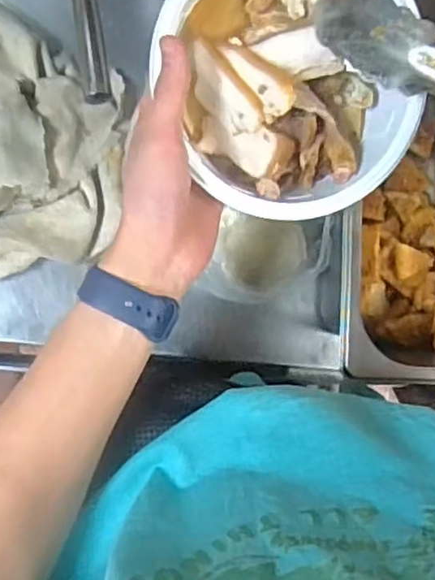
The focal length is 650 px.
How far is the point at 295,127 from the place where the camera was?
41.0 centimetres

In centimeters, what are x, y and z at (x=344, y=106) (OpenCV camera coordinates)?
(8.5, -12.3, 42.7)

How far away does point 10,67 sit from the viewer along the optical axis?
56.9cm

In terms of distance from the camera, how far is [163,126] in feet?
1.173

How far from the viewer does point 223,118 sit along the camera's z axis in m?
0.400

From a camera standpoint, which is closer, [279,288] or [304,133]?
[304,133]

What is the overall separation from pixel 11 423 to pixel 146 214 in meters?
0.135

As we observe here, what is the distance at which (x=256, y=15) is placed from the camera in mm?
397

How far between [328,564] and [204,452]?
113mm

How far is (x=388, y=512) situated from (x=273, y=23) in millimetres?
289

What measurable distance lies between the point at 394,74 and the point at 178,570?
28.3 cm

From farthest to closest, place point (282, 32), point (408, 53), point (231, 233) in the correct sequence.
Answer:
point (231, 233) > point (282, 32) > point (408, 53)

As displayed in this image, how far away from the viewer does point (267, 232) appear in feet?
1.829

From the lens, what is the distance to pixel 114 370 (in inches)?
14.44

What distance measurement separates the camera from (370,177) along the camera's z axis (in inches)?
16.11

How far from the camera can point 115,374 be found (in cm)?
36.8

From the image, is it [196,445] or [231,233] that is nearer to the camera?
[196,445]

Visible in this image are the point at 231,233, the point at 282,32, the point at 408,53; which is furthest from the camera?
the point at 231,233

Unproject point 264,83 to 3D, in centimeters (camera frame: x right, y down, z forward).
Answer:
(2.7, -12.0, 37.2)

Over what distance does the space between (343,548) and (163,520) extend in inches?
3.92

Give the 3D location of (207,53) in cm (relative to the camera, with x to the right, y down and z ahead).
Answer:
(-0.6, -14.4, 39.0)

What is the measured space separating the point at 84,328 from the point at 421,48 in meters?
0.238

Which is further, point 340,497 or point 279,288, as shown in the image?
point 279,288
